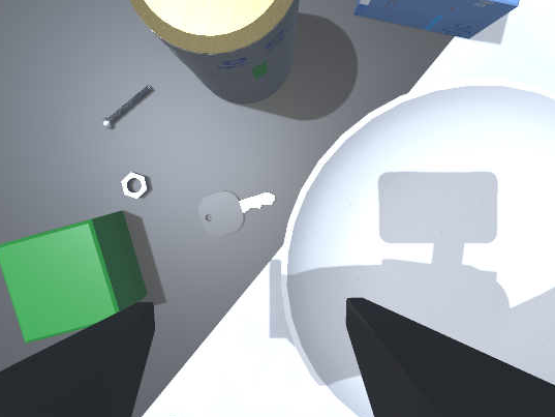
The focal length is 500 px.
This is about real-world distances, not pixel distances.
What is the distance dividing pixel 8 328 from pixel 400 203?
0.776 ft

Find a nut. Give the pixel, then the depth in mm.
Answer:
(128, 188), 277 mm

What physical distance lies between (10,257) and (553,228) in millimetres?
277

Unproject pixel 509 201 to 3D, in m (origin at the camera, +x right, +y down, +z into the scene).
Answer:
(0.125, -0.004, 0.276)

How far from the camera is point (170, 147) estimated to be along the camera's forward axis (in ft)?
0.917

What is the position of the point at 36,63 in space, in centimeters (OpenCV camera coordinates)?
(-13.4, -8.0, 27.6)

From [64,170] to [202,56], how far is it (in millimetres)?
163

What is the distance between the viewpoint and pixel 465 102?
248 millimetres

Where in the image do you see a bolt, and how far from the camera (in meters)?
(125,108), 0.273 meters

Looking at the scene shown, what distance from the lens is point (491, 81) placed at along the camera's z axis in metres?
0.236

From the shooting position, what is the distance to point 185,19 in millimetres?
143

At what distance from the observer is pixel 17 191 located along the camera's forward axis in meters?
0.282

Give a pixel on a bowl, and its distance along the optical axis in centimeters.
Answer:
[450,233], 27.8 centimeters

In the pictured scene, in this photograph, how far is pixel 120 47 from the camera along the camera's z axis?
0.902 ft

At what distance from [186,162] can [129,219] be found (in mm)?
46

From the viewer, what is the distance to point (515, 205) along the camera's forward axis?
276 mm

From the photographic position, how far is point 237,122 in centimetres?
27.8

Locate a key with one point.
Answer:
[228, 211]

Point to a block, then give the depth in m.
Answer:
(71, 275), 0.236 m

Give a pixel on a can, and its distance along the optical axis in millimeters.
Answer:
(223, 22), 143 millimeters
